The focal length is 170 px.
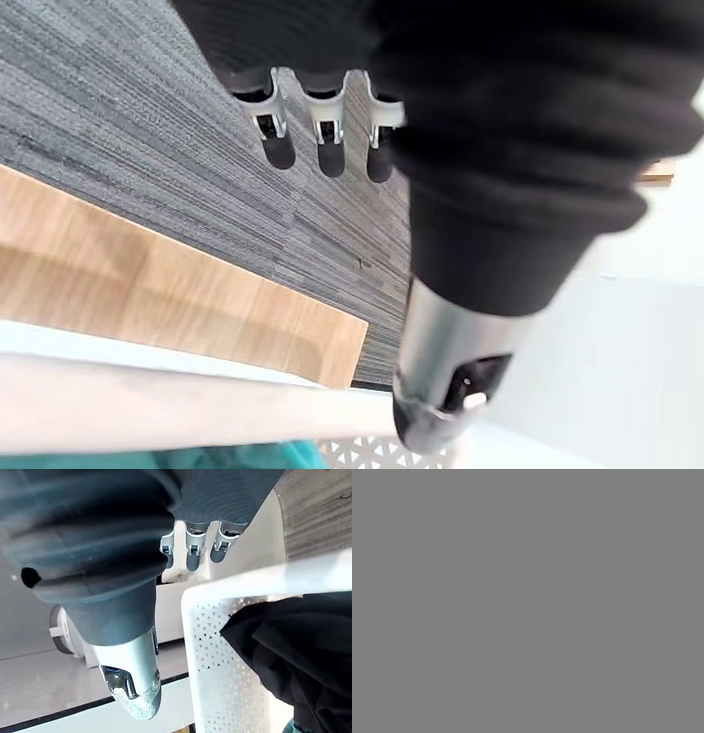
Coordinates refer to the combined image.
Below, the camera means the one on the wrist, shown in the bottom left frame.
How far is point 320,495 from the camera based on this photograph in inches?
20.76

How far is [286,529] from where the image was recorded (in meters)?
0.653

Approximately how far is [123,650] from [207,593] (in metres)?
0.124

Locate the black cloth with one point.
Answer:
[299,645]

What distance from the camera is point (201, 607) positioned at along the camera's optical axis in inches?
8.07

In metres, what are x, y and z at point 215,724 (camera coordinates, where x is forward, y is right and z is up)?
(0.222, 0.059, -0.157)

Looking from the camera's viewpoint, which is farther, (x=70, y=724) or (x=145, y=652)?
(x=70, y=724)

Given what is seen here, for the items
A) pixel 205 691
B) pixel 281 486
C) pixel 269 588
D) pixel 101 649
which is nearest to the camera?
pixel 101 649

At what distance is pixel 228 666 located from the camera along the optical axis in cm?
22.7

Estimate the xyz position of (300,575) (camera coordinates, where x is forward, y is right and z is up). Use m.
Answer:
(0.092, 0.071, 0.017)

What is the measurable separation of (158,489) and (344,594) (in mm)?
126

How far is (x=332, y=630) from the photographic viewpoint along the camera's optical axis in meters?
0.110

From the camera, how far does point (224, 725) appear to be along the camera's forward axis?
0.747 feet

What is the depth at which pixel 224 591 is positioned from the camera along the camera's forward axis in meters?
0.153

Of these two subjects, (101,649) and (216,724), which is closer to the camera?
(101,649)

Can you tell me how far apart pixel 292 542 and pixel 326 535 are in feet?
0.370

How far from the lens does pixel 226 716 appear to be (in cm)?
22.9

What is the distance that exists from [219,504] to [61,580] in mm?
74
